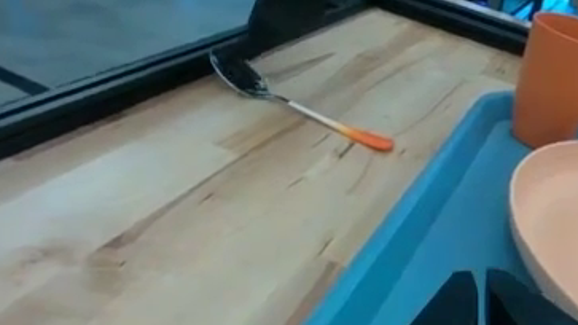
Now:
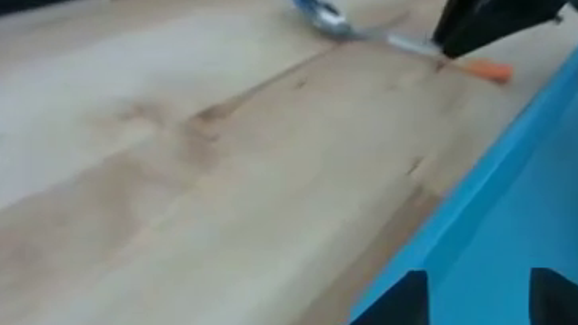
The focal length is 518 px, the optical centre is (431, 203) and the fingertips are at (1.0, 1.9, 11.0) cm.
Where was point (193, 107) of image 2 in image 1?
[100, 239]
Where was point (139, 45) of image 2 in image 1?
[44, 195]
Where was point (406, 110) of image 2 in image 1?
[313, 198]
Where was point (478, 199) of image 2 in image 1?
[382, 261]
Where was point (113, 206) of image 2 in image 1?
out of view
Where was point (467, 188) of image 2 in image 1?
[372, 247]
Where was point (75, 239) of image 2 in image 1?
out of view
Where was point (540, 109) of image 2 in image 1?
[439, 166]
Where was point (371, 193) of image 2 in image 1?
[284, 278]
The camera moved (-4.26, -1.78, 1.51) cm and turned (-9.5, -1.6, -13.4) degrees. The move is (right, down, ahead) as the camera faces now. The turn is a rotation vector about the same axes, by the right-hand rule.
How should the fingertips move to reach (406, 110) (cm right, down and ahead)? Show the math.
Same point in image 1: (313, 198)
Lens distortion: small
Without the rotation = (313, 198) rotated by (9.5, 1.6, 13.4) degrees = (340, 86)
Parallax in x = 340 − 406 = -66 px
Pixels from centre = 340 − 431 = -91 px
Depth = (focal length × move right − pixels from centre × move ahead) / parallax = (518 × (-4.26) − (-91) × 1.51) / (-66) = (-2206.68 − (-137.41)) / (-66) = -2069.27 / (-66) = 31.4 cm
Right of the camera = (x − centre x) × depth / focal length = (406 − 431) × 31.4 / 518 = -1.5 cm
Down from the camera = (y − centre y) × depth / focal length = (110 − 203) × 31.4 / 518 = -5.6 cm
From the fingertips = (right, down, depth) − fingertips = (-1.5, -5.6, 31.4) − (1.0, 1.9, 11.0) = (-2.5, -7.5, 20.4) cm
Would closing now pinch that exact spot? no
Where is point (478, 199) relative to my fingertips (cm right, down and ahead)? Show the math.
Same point in image 1: (382, 261)
Lens distortion: small
Without the rotation = (382, 261) rotated by (9.5, 1.6, 13.4) degrees = (395, 164)
Parallax in x = 395 − 478 = -83 px
Pixels from centre = 395 − 431 = -36 px
Depth = (focal length × move right − pixels from centre × move ahead) / parallax = (518 × (-4.26) − (-36) × 1.51) / (-83) = (-2206.68 − (-54.36)) / (-83) = -2152.32 / (-83) = 25.9 cm
Right of the camera = (x − centre x) × depth / focal length = (478 − 431) × 25.9 / 518 = 2.4 cm
Down from the camera = (y − centre y) × depth / focal length = (199 − 203) × 25.9 / 518 = -0.2 cm
From the fingertips = (right, down, depth) − fingertips = (2.4, -0.2, 25.9) − (1.0, 1.9, 11.0) = (1.4, -2.1, 14.9) cm
Would closing now pinch that exact spot? no
